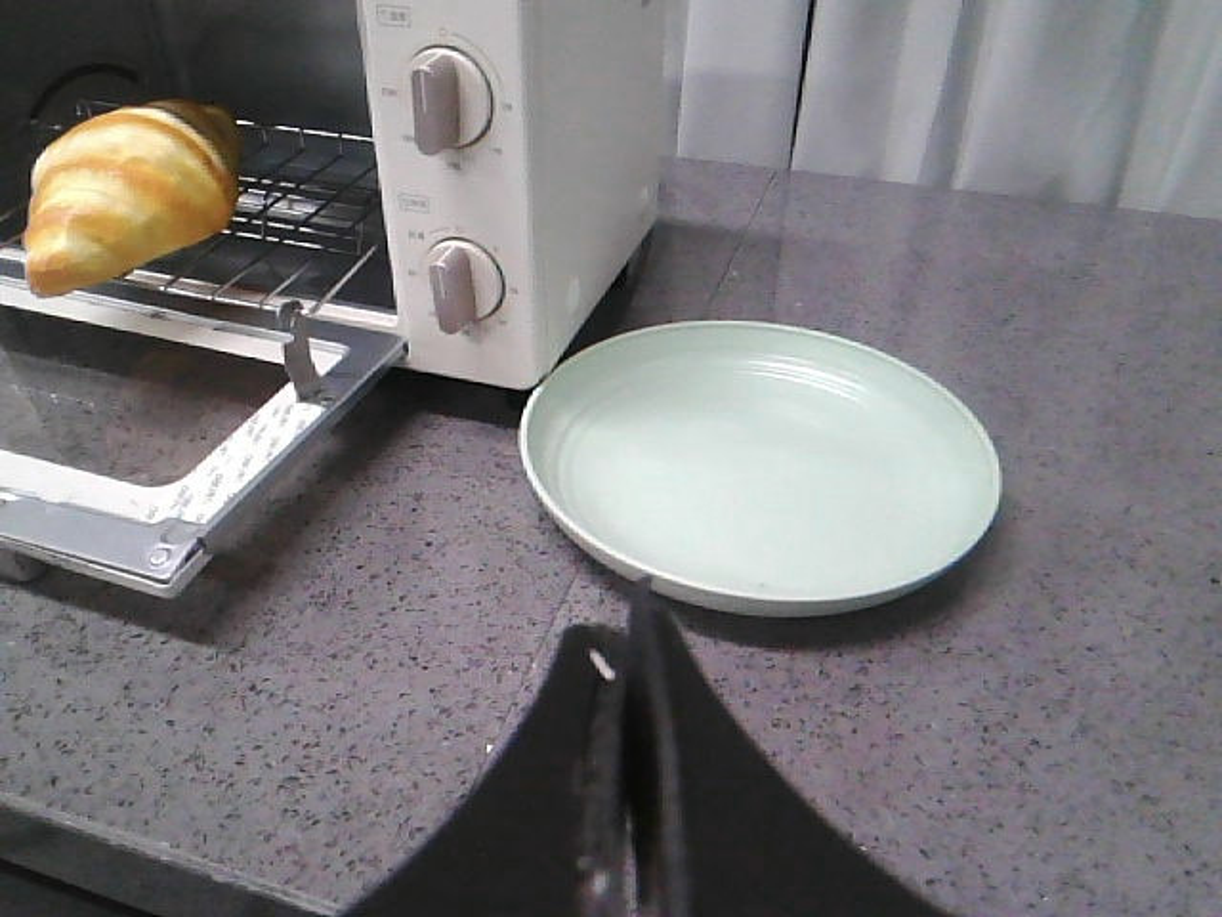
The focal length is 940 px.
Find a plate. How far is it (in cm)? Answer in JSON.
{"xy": [757, 467], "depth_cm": 41.5}
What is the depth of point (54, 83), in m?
0.54
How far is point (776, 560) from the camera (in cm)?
36.6
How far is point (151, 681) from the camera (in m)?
0.32
